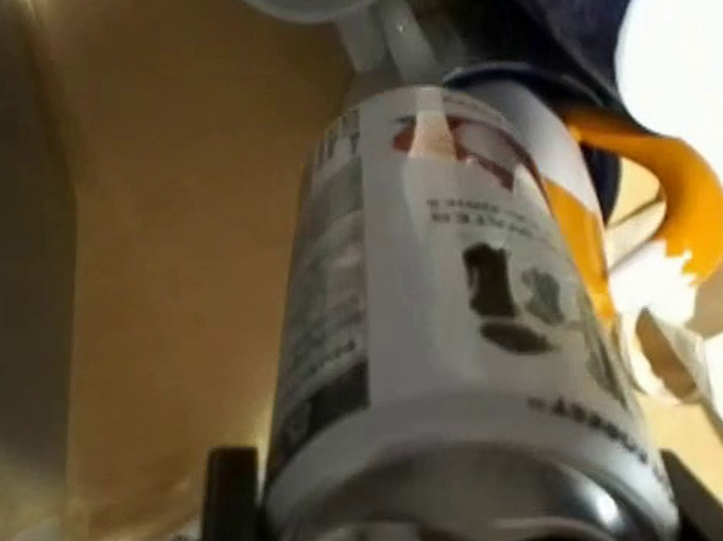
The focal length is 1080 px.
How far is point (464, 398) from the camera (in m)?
0.13
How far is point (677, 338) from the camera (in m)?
0.50
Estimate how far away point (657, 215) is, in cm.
37.8
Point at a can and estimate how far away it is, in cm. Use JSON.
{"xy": [469, 503], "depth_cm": 13.1}
